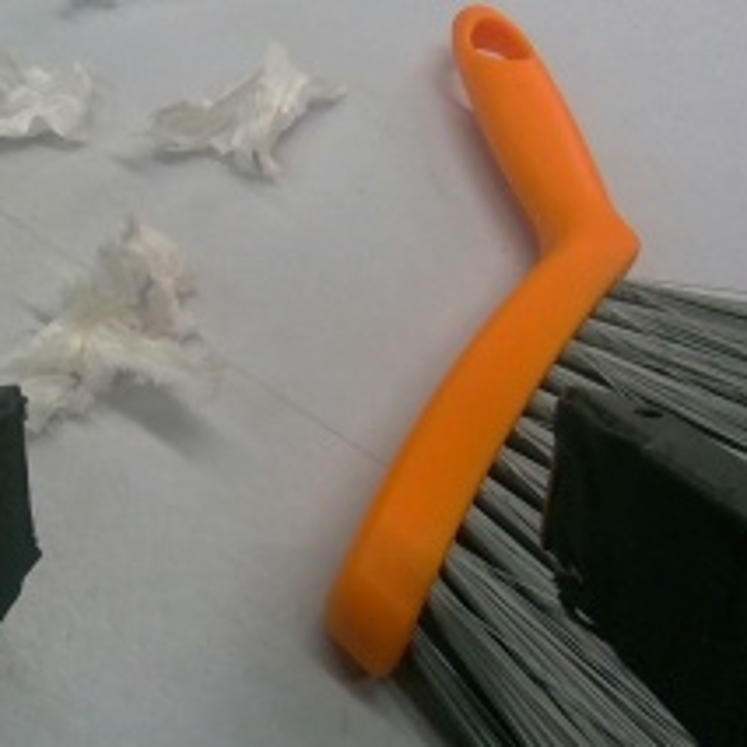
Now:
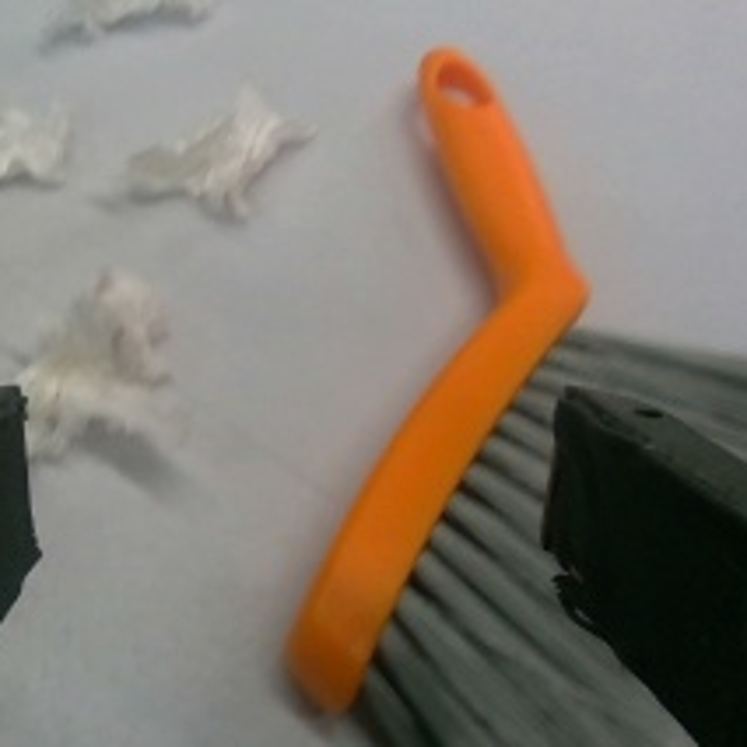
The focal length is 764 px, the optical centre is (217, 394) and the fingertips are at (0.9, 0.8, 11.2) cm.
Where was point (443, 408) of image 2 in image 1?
[484, 367]
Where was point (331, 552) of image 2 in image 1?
[371, 513]
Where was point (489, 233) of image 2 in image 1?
[529, 188]
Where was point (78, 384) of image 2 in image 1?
[104, 337]
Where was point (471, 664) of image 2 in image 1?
[526, 625]
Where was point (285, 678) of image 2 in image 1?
[325, 640]
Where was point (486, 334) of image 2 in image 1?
[528, 291]
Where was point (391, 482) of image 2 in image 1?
[433, 438]
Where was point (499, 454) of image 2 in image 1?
[546, 410]
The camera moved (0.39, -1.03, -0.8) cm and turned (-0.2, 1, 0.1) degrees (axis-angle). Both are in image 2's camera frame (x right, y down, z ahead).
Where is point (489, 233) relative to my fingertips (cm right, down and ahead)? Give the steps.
Match in image 1: (529, 188)
Lens distortion: small
Corrected for the turn = (529, 188) rotated by (0.2, -1, -0.1) degrees = (513, 186)
Disparity in y = 186 - 233 = -47 px
Pixels from centre = 186 - 394 = -208 px
Depth = (focal length * move down - pixels from centre * move ahead) / disparity = (764 * (-1.03) - (-208) * (-0.8)) / (-47) = (-786.92 - 166.4) / (-47) = -953.32 / (-47) = 20.3 cm
Right of the camera = (x - centre x) * depth / focal length = (489 - 217) * 20.3 / 764 = 7.2 cm
Down from the camera = (y - centre y) * depth / focal length = (233 - 394) * 20.3 / 764 = -4.3 cm
Offset = (right, down, depth) - fingertips = (7.2, -4.3, 20.3) - (0.9, 0.8, 11.2) = (6.3, -5.1, 9.1) cm
Would closing now pinch that exact spot? no
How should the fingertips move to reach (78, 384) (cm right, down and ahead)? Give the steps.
Match in image 1: (104, 337)
Lens distortion: small
Corrected for the turn = (104, 337) rotated by (0.2, -1, -0.1) degrees = (90, 334)
Disparity in y = 334 - 384 = -50 px
Pixels from centre = 334 - 394 = -60 px
Depth = (focal length * move down - pixels from centre * move ahead) / disparity = (764 * (-1.03) - (-60) * (-0.8)) / (-50) = (-786.92 - 48) / (-50) = -834.92 / (-50) = 16.7 cm
Right of the camera = (x - centre x) * depth / focal length = (78 - 217) * 16.7 / 764 = -3.0 cm
Down from the camera = (y - centre y) * depth / focal length = (384 - 394) * 16.7 / 764 = -0.2 cm
Offset = (right, down, depth) - fingertips = (-3.0, -0.2, 16.7) - (0.9, 0.8, 11.2) = (-3.9, -1.0, 5.5) cm
Would closing now pinch that exact spot? no
